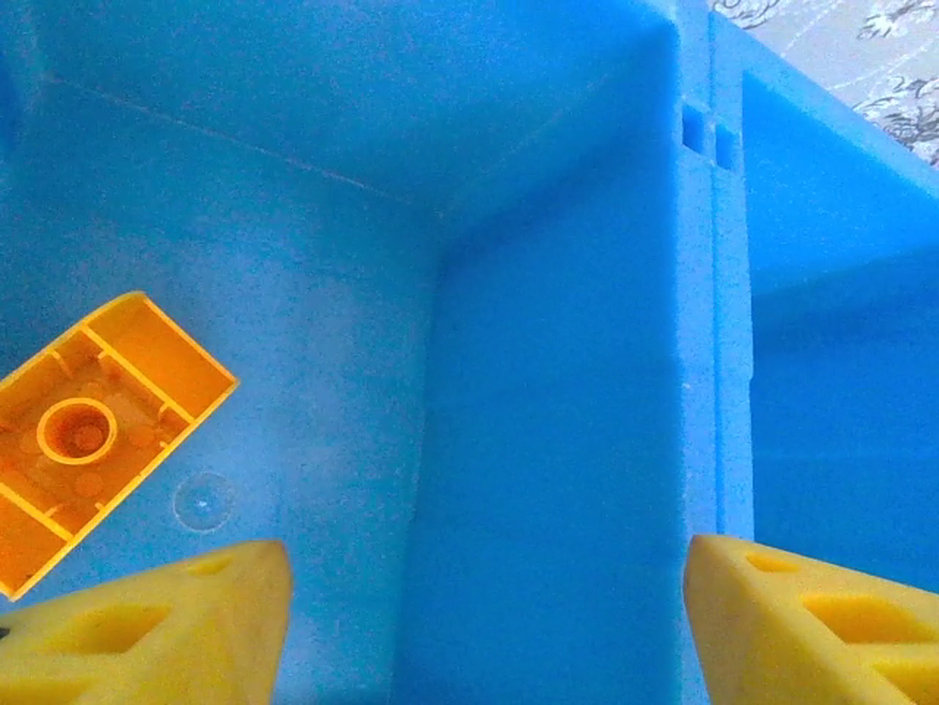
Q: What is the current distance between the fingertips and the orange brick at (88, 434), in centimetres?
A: 9.9 centimetres
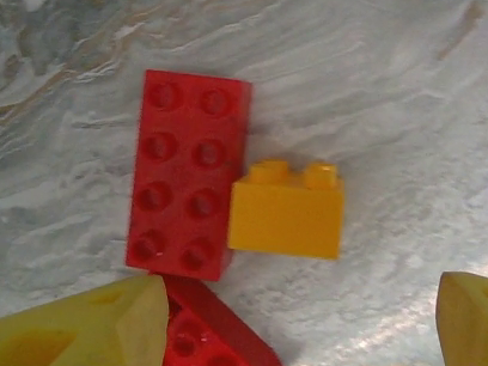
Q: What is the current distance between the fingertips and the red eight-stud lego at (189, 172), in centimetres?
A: 6.6 centimetres
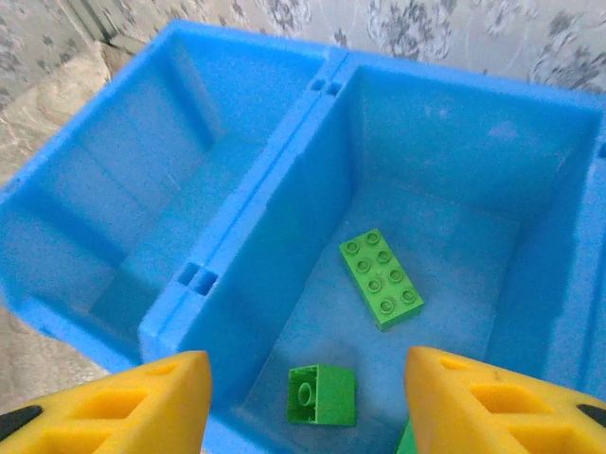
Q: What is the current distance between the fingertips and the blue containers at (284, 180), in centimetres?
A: 11.7 centimetres
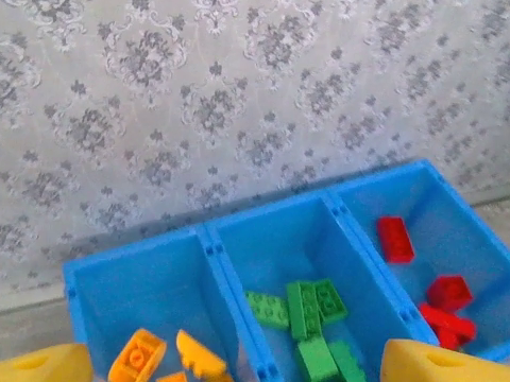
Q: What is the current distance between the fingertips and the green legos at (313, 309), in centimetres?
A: 41.1 centimetres
